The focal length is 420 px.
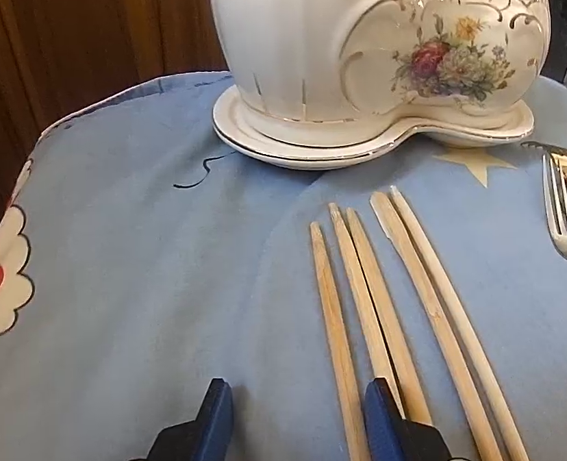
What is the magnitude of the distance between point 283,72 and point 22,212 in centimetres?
13.8

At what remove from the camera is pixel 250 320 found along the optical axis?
0.461 feet

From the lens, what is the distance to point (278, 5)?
137 mm

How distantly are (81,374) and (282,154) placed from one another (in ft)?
0.39

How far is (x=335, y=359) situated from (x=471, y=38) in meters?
0.15

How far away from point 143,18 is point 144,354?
34.1 centimetres

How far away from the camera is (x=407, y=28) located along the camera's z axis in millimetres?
147

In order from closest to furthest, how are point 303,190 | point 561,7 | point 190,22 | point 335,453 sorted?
1. point 335,453
2. point 303,190
3. point 190,22
4. point 561,7

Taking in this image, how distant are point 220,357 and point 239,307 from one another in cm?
2.1

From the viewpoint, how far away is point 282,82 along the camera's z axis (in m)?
0.16

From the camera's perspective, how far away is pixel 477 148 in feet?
0.74

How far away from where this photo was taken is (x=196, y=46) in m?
0.39

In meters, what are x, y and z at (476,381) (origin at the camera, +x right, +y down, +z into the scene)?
(0.064, 0.049, 0.123)

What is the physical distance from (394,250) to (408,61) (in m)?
0.08

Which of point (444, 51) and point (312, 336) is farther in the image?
point (444, 51)

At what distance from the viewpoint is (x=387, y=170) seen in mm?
203

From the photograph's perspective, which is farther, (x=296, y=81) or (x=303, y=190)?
(x=303, y=190)

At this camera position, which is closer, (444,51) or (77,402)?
(77,402)

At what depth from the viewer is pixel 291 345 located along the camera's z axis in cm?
13.4

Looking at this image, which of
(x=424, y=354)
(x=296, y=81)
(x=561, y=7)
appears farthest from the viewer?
(x=561, y=7)

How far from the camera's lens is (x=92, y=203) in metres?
0.18

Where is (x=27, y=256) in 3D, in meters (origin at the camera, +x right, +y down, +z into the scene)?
(-0.115, 0.008, 0.164)

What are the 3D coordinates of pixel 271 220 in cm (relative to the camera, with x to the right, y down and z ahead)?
(-0.5, -0.4, 17.6)
